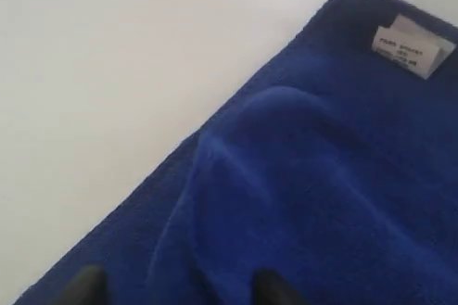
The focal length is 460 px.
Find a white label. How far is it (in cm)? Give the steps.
Pixel: (410, 46)
Edge pixels: (378, 27), (441, 63)
Size in the image = sqrt((441 - 378)**2 + (63 - 27)**2) = 73 px
True size ~ 2.9 cm
Depth = focal length * true size / size in the image = 460 * 2.9 / 73 = 18.3 cm
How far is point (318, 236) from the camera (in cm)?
17.4
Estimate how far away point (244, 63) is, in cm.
22.3
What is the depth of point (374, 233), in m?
0.170
